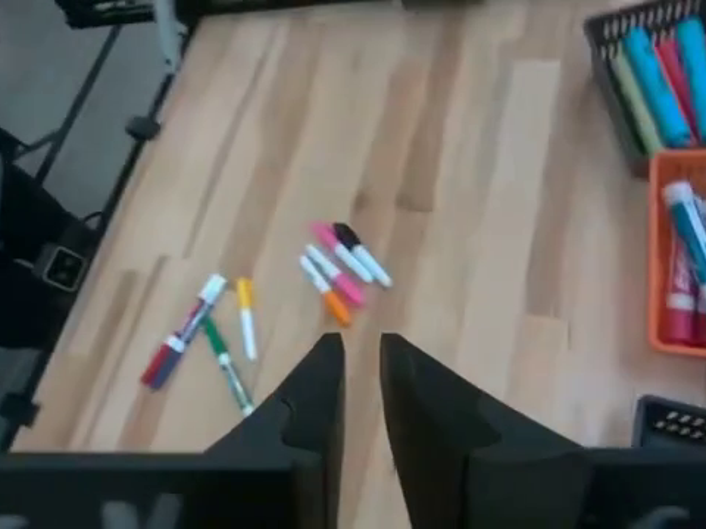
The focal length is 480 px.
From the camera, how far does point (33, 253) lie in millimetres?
554

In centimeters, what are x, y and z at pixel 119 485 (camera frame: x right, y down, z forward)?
(-1.8, 1.7, 3.5)

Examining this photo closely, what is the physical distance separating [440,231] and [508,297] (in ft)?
0.287

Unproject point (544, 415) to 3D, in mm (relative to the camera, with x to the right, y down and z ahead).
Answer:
(147, 116, 378)

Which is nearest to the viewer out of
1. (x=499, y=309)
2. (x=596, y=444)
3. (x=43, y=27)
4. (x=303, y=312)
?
(x=596, y=444)

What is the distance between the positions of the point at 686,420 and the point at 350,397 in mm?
239

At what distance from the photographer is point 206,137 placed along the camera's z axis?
23.50 inches

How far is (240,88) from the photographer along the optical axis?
0.612 metres

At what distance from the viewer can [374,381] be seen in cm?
42.3

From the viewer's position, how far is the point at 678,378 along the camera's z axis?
0.364 metres

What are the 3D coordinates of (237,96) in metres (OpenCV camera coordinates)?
(-0.150, -0.219, 0.609)

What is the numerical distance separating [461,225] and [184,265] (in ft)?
0.995

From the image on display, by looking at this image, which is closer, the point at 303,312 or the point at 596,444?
the point at 596,444

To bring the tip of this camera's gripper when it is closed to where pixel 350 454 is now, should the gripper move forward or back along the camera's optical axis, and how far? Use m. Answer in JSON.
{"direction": "forward", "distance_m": 0.295}

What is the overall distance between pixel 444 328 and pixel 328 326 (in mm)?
107

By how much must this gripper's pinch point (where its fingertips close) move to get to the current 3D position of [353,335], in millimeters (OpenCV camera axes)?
(-2, 47, 334)

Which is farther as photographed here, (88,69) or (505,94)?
(88,69)

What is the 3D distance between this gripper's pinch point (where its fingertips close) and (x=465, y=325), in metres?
0.327

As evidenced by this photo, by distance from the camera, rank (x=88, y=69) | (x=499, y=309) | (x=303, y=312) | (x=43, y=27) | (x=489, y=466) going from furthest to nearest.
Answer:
1. (x=43, y=27)
2. (x=88, y=69)
3. (x=303, y=312)
4. (x=499, y=309)
5. (x=489, y=466)

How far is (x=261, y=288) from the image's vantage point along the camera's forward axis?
49.0 cm

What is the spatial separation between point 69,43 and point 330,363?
8.444ft

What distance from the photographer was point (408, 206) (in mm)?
479

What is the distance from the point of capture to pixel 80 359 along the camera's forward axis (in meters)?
0.520

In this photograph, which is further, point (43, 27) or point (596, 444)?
point (43, 27)

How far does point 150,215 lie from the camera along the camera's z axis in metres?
0.574

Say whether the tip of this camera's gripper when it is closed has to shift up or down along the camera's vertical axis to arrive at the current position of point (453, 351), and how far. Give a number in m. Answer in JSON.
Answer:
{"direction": "down", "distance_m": 0.056}

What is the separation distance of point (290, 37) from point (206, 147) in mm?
186
